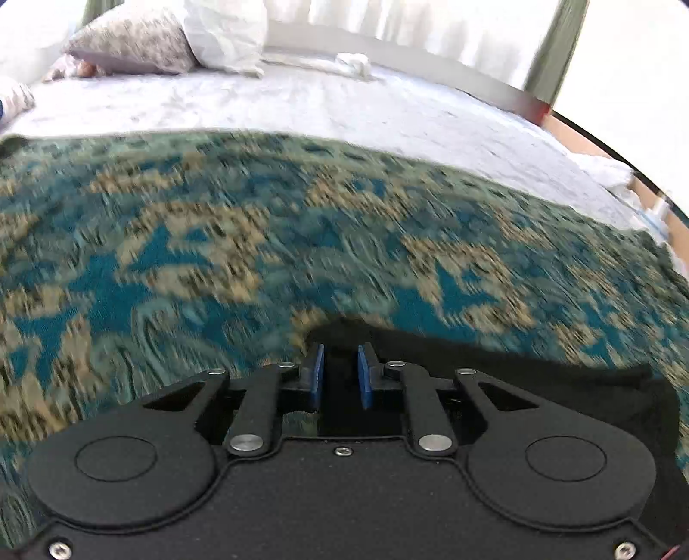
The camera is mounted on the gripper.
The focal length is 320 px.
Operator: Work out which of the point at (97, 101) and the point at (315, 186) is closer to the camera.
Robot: I'd say the point at (315, 186).
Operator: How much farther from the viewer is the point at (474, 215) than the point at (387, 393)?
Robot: Just about 26.7 cm.
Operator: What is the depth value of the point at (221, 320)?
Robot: The depth is 18.1 cm.
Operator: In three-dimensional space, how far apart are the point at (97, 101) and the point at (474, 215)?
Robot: About 70.3 cm apart.
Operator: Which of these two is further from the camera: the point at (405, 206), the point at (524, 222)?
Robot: The point at (524, 222) is further away.
